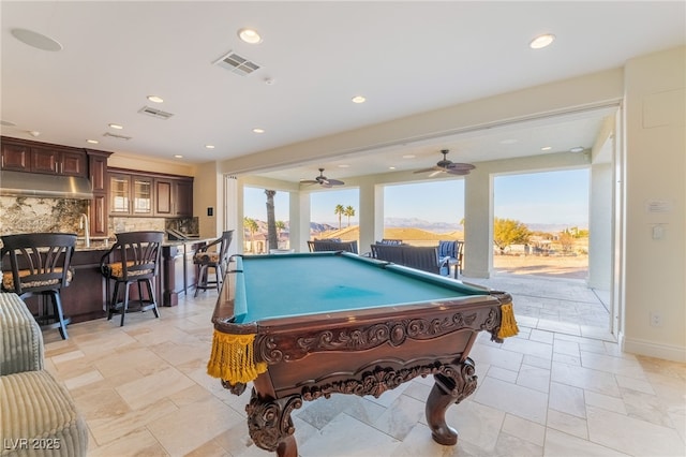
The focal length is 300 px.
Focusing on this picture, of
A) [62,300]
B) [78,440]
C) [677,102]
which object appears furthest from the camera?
[62,300]

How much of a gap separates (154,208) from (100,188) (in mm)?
1066

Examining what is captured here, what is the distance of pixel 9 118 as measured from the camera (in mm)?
3832

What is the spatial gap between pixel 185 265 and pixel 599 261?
7256 millimetres

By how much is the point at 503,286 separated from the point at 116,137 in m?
7.24

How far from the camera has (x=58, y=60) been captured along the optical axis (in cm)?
250

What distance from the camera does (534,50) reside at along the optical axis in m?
2.43

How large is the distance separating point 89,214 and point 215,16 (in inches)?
210

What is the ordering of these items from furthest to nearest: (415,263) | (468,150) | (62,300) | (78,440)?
(468,150) → (415,263) → (62,300) → (78,440)

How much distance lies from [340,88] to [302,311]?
8.49 feet

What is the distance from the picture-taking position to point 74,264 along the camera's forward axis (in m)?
3.47

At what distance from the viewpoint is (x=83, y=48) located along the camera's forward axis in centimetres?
234

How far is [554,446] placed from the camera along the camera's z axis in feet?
5.11

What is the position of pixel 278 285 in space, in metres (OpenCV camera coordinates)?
(-0.40, 0.36, 1.85)

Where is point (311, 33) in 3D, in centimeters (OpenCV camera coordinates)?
(-23, -145, 220)

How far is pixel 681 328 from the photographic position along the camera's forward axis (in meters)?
2.48

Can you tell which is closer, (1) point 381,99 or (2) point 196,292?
(1) point 381,99

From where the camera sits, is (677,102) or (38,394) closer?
(38,394)

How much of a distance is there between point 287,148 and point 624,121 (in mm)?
4514

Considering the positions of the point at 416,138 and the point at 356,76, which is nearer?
the point at 356,76

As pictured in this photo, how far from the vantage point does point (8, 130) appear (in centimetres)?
432

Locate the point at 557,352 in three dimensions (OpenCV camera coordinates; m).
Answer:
(1.97, 1.14, 2.72)

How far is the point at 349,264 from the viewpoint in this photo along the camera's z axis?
9.05 ft
